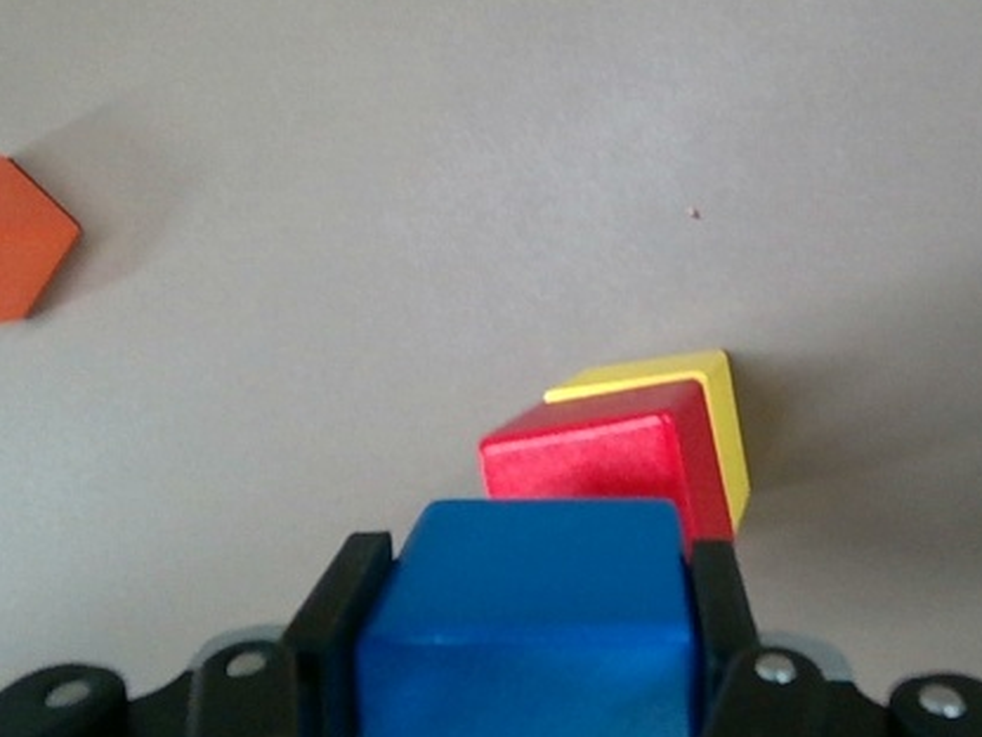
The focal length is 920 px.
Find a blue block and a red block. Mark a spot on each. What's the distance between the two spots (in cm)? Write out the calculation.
Blue block: at (529, 660), depth ≈ 12.7 cm
Red block: at (629, 442), depth ≈ 19.9 cm
Offset in the image plane ≈ 2.2 cm
Depth offset = 19.9 - 12.7 = 7.2 cm
Total distance = √(offset in the image plane² + depth offset²) = √(2.2² + 7.2²) = 7.5 cm
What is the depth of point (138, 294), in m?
0.359
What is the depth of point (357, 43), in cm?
33.2
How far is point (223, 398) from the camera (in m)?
0.351
